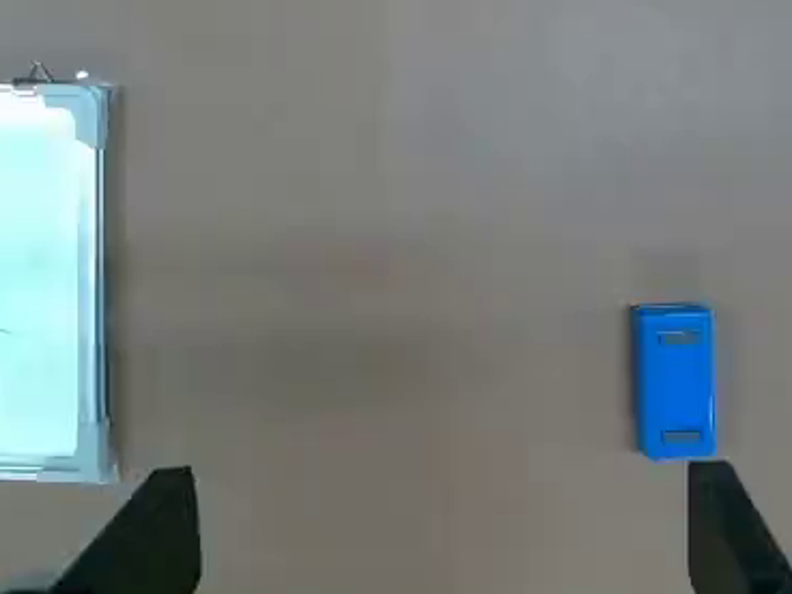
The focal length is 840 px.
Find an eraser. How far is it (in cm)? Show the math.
Pixel: (672, 382)
Edges: (671, 303), (674, 460)
Span in the image = sqrt((674 - 671)**2 + (460 - 303)**2) = 157 px
True span ~ 11.5 cm
Depth = focal length * true span / span in the image = 840 * 11.5 / 157 = 61.5 cm
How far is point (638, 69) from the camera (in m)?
0.621
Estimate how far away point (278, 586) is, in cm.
63.5
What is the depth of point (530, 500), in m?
0.634
